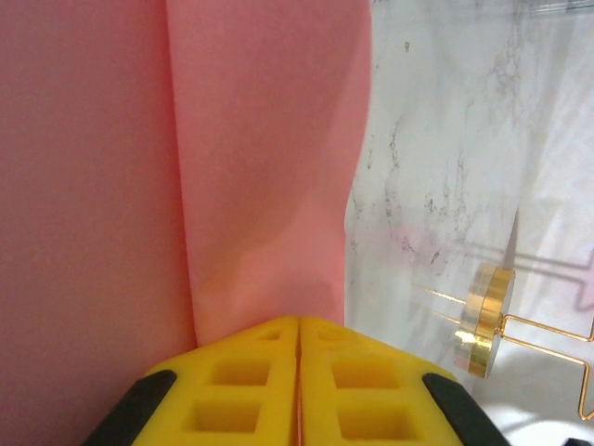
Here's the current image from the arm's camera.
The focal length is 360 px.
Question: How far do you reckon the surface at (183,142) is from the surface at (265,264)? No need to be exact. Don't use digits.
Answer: three centimetres

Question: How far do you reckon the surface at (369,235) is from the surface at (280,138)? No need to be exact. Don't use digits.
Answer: six centimetres

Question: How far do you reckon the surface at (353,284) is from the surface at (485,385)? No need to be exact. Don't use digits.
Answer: sixty-one centimetres

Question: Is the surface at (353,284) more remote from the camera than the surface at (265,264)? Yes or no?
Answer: yes

